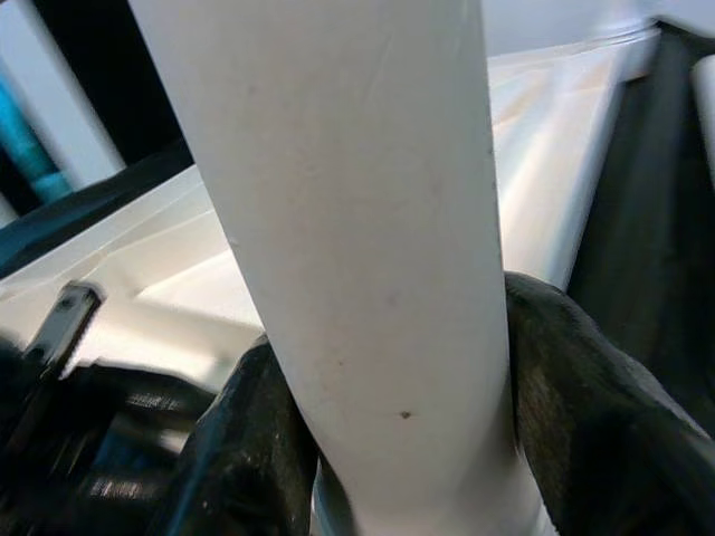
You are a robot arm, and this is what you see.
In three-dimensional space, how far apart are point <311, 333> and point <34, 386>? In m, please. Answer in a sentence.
As the crow flies, point <311, 333> to point <34, 386> is 0.140 m.
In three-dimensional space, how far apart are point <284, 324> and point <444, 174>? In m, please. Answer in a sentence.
As the crow flies, point <284, 324> to point <444, 174> is 0.028 m.
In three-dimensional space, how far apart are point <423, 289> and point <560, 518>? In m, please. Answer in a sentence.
As the crow flies, point <423, 289> to point <560, 518> is 0.039 m.
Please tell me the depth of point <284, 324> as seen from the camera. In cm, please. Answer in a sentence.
Looking through the camera, point <284, 324> is about 6.1 cm away.
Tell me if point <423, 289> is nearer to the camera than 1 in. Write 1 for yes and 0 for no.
0
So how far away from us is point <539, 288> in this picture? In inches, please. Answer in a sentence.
Seen from the camera, point <539, 288> lies at a depth of 3.0 in.
